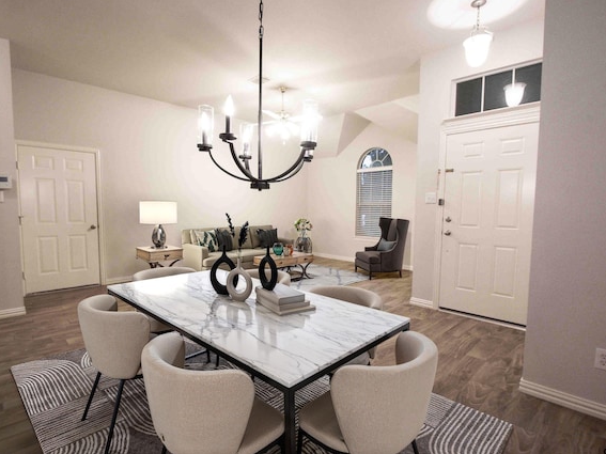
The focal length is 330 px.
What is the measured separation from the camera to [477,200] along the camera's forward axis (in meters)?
3.52

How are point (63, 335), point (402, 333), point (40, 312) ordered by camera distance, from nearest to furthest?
point (402, 333), point (63, 335), point (40, 312)

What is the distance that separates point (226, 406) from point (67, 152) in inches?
187

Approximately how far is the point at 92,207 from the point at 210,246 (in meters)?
1.74

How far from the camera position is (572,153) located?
1977 mm

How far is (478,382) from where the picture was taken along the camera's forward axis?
2327mm

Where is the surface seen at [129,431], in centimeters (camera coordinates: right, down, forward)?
(-93, 109, 176)

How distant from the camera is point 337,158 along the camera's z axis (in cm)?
738

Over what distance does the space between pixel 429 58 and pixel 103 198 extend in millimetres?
4624

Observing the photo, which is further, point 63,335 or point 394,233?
point 394,233

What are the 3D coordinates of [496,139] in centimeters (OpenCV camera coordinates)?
(194, -88, 336)

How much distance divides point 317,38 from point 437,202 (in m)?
2.16

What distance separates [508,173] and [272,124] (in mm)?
3249

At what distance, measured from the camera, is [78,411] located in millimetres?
1911

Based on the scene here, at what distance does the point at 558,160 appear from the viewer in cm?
203

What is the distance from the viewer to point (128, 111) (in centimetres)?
488

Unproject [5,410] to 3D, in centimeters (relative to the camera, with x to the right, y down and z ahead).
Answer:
(-177, 109, 194)

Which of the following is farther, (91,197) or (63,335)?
(91,197)

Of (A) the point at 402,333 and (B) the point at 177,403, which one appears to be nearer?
(B) the point at 177,403

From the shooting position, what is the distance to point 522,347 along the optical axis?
2890mm

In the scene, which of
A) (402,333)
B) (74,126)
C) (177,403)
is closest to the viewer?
(177,403)

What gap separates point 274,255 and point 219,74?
262 centimetres

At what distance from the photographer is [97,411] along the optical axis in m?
1.92
